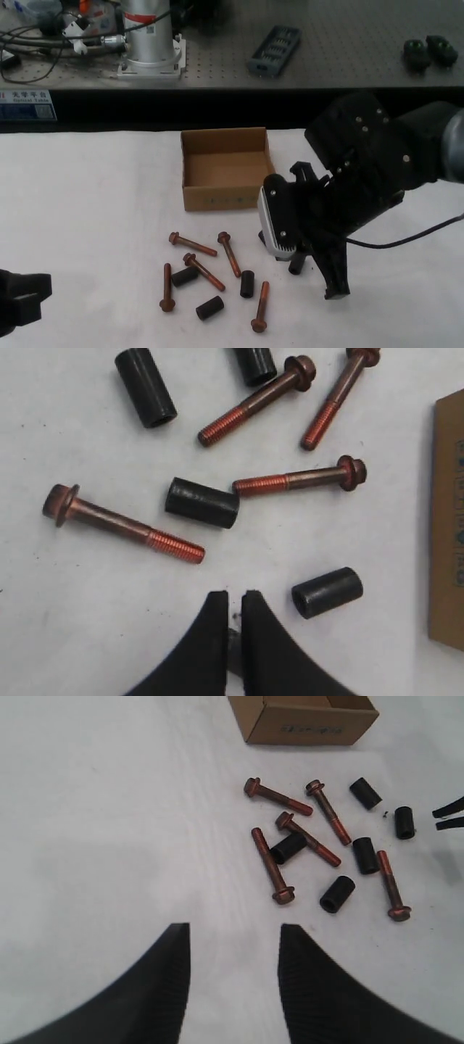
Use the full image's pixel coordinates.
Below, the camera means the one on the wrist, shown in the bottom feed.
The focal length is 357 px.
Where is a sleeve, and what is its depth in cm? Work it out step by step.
Pixel: (404, 821)
Edge pixels: (401, 807), (406, 839)
Size in pixels = √((406 - 401)² + (839 - 807)²) = 32 px
True size ≈ 3.6 cm
Distance = focal length · true size / size in pixels = 357 · 3.6 / 32 = 40.2 cm
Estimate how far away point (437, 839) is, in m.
0.441
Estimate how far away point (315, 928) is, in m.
0.320
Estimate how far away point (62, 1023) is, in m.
0.064
